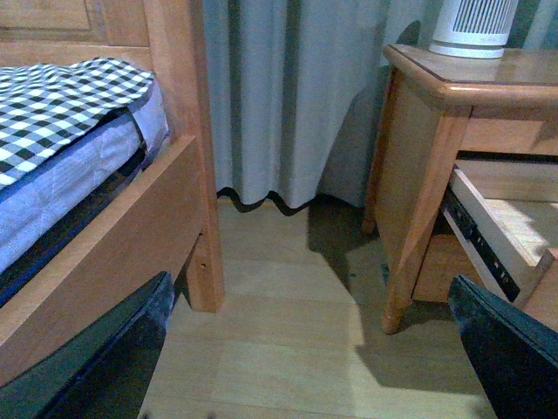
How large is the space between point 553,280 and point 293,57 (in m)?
0.684

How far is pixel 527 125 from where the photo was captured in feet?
1.443

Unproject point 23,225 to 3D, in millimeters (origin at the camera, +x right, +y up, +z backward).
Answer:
(-184, -8, -250)

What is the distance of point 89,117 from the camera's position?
32.0 cm

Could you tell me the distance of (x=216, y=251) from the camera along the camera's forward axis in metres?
0.667

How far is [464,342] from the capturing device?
0.093 metres

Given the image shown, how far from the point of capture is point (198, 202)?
0.551m

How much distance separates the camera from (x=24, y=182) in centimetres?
25.3

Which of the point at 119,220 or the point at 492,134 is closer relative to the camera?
the point at 119,220

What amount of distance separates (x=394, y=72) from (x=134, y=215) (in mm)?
616

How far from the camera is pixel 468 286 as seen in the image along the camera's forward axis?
3.63 inches

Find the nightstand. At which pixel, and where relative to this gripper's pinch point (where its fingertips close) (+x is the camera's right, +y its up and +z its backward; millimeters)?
[437,96], offset (189, 169, -330)

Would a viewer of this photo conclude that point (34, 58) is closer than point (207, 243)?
Yes

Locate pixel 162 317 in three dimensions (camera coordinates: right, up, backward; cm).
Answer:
(-3.1, -2.8, -9.3)

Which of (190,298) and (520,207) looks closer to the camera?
(520,207)

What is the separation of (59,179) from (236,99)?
0.631 metres

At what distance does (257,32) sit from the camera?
0.763 metres

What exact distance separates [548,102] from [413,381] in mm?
470
